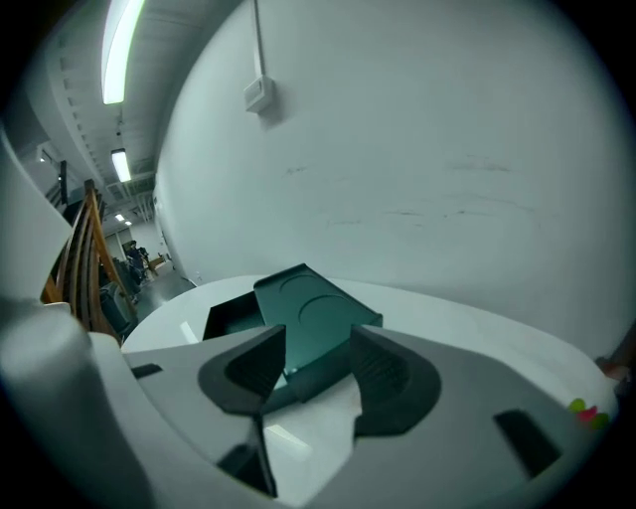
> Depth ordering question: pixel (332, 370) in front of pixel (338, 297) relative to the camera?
Yes.
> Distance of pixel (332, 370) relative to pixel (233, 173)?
0.673 m.
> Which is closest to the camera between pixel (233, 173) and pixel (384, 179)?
Pixel (384, 179).
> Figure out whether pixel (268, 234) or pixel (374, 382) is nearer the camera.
Pixel (374, 382).
